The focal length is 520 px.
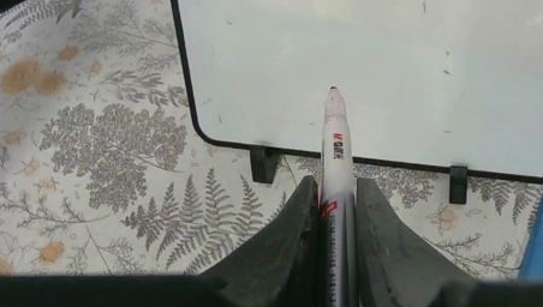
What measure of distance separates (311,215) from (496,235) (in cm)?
31.2

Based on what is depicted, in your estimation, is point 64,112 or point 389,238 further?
point 64,112

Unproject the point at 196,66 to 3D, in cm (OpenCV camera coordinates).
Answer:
(-5.8, -6.9, 41.9)

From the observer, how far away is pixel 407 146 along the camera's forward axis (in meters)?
0.384

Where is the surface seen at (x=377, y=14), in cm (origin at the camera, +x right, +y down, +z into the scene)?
(7.2, -9.4, 34.2)

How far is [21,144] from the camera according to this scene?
21.30 inches

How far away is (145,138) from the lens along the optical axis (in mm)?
504

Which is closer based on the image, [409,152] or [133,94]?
[409,152]

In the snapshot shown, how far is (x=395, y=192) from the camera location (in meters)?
0.414

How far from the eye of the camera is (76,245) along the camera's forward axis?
473 mm

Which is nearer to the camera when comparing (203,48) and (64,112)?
(203,48)

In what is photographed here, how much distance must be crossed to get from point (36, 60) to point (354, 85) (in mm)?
382

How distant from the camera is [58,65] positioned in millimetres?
579

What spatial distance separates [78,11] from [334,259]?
0.582m

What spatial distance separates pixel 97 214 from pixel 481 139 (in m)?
0.330

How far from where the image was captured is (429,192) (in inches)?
15.97

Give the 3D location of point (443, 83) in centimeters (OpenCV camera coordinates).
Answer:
(12.0, -4.9, 34.8)

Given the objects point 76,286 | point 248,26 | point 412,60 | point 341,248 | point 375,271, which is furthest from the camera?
point 248,26

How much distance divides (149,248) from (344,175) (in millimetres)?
339

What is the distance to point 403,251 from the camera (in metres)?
0.091

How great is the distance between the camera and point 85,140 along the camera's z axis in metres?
0.522

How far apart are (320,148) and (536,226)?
6.86 inches

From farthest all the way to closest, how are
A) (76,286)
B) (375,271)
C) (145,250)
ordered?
(145,250) → (375,271) → (76,286)
